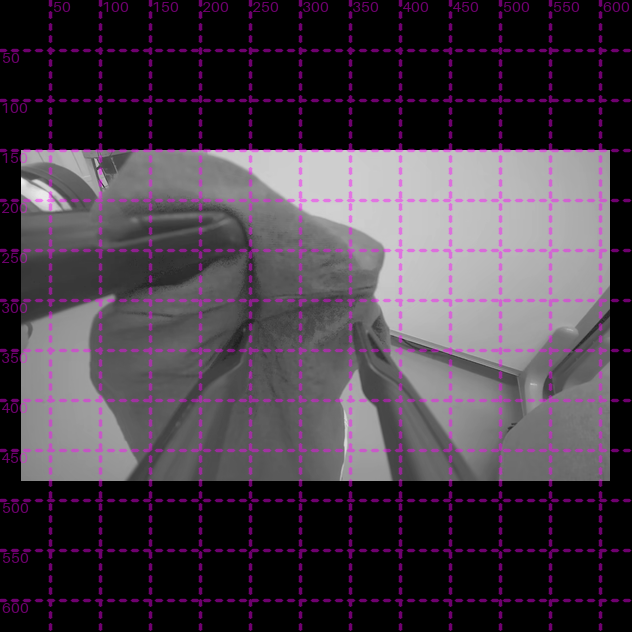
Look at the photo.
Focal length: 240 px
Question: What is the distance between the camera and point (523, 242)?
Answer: about 459 mm

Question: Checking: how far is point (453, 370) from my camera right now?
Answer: about 720 mm

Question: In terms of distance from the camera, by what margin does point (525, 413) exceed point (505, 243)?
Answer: about 71 mm

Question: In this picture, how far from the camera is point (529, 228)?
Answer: about 442 mm

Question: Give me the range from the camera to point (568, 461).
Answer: about 272 mm

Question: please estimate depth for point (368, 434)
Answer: about 571 mm

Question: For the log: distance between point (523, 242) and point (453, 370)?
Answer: about 399 mm

